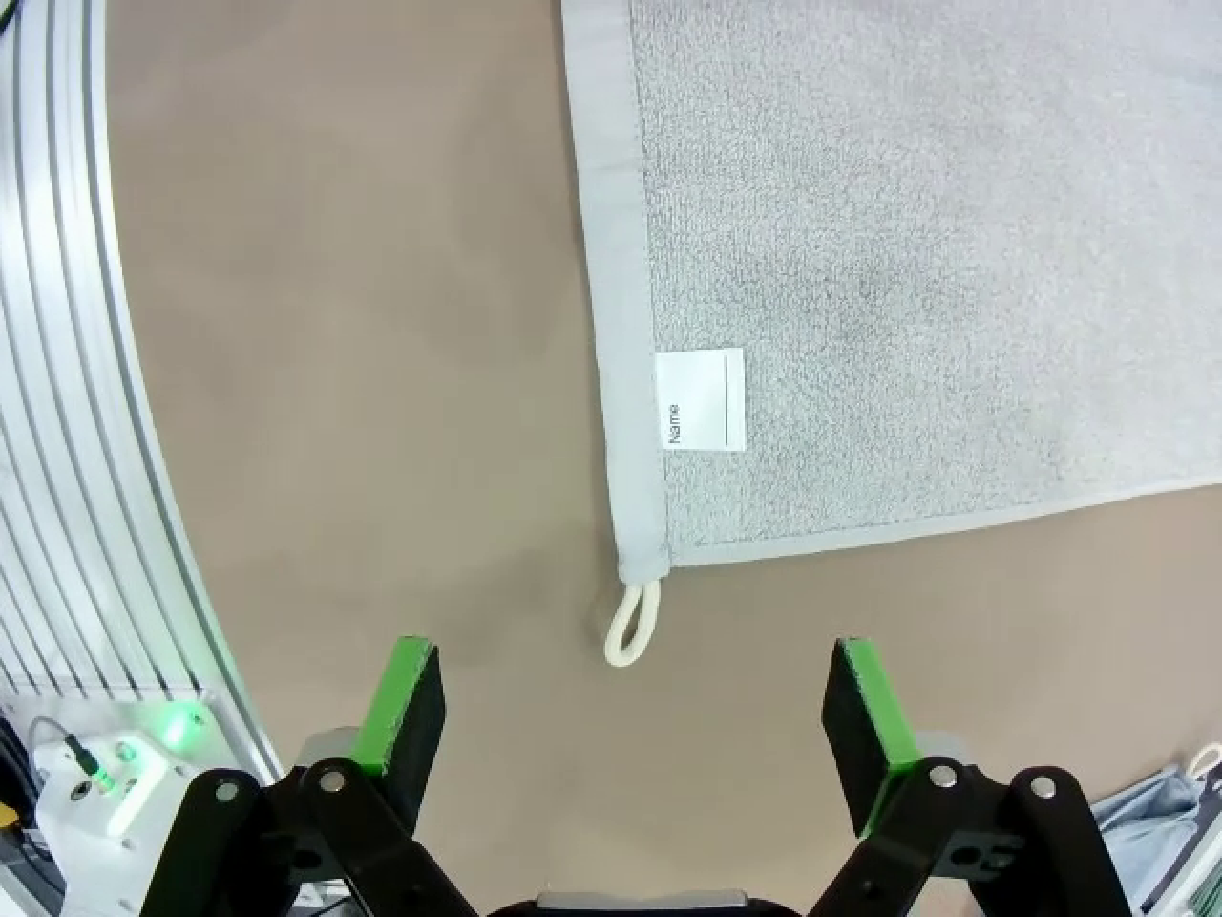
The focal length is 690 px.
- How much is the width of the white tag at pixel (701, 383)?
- 1.1 inches
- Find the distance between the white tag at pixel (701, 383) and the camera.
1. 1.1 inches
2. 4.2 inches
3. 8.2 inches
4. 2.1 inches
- 3.
